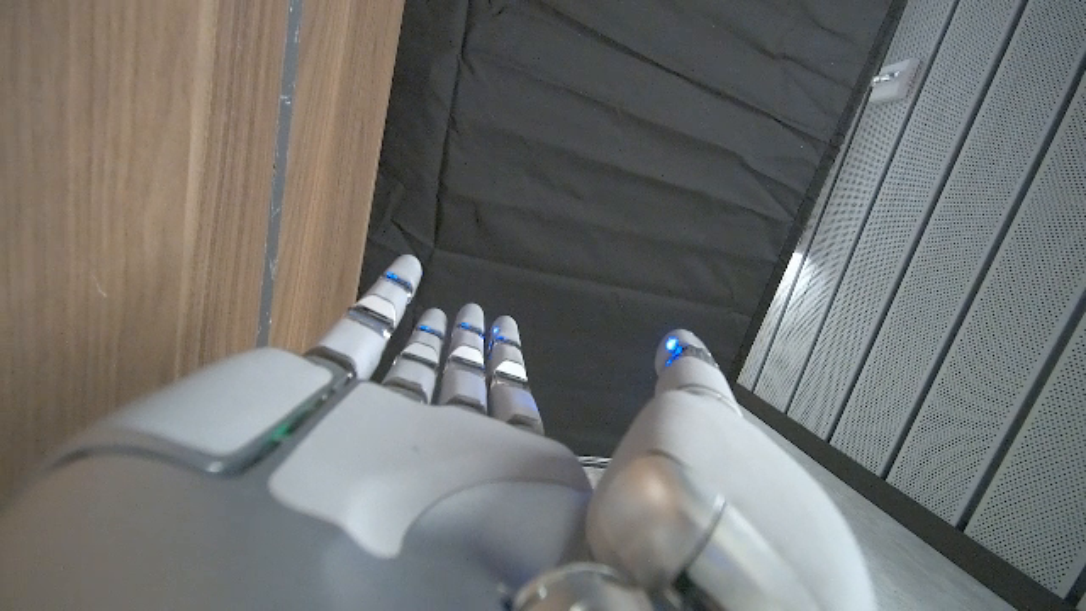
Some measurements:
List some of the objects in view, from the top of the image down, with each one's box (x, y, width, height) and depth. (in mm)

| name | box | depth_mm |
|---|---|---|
| perforated metal panel | [787, 0, 235, 438] | 1200 |
| perforated metal panel | [755, 0, 200, 409] | 1350 |
| brown wooden panel | [270, 0, 132, 350] | 346 |
| black fabric curtain | [361, 0, 537, 455] | 694 |
| perforated metal panel | [738, 114, 121, 275] | 1730 |

